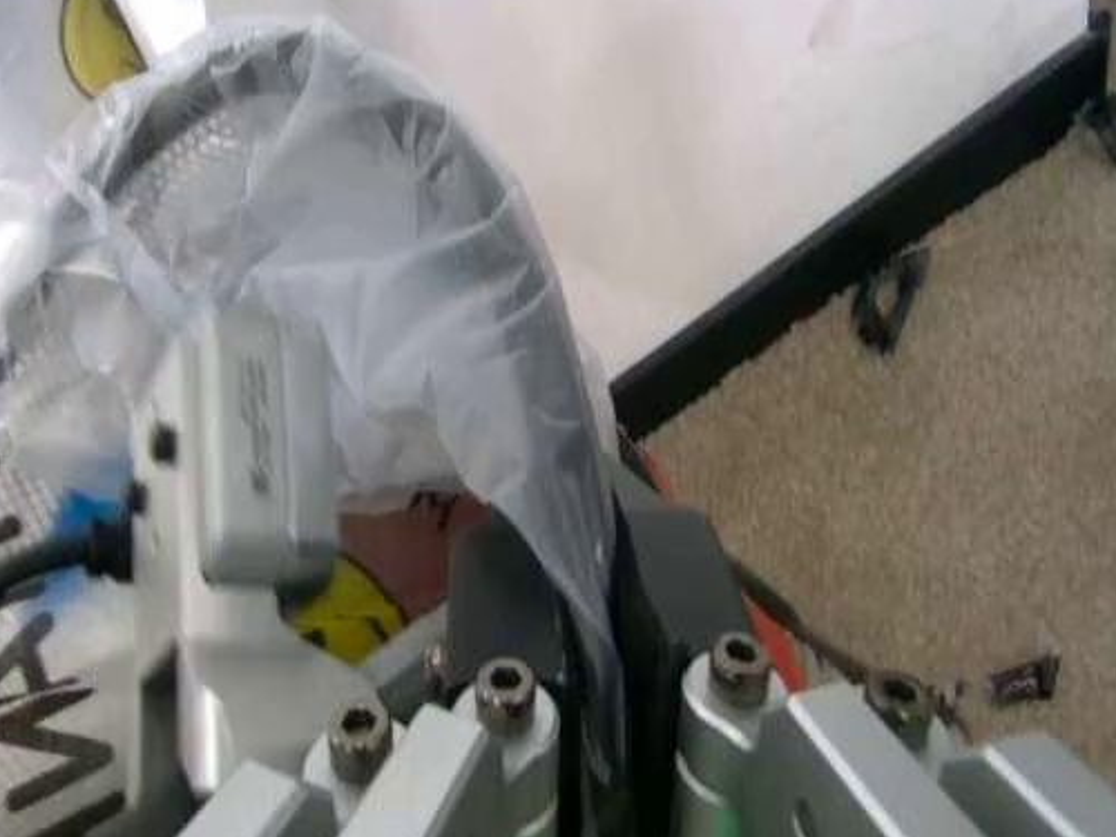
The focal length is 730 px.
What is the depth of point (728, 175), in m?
0.483
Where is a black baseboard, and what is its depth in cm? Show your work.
Pixel: (1009, 132)
Edge pixels: (853, 204), (891, 254)
Span in the image = sqrt((891 - 853)^2 + (254 - 204)^2) = 63 px
True span: about 4.5 cm
Depth = focal length * true span / span in the image = 730 * 4.5 / 63 = 52.1 cm
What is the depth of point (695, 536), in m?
0.111
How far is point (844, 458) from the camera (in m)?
0.480
